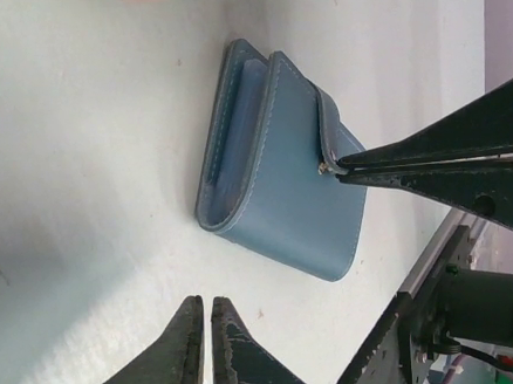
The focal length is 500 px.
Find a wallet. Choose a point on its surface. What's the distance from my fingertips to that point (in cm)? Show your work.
Where the fingertips would meet: at (206, 308), depth ≈ 14.9 cm
Wallet: at (276, 204), depth ≈ 19.6 cm
Ahead = object depth − fingertip depth = 19.6 − 14.9 = 4.7 cm
Right of the fingertips ≈ 2.7 cm
Down from the fingertips ≈ -3.5 cm
Total distance = √(ahead² + right² + down²) = √(4.7² + 2.7² + (-3.5)²) = 6.5 cm
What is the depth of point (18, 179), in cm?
13.1
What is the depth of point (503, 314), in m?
0.41
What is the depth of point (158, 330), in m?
0.18
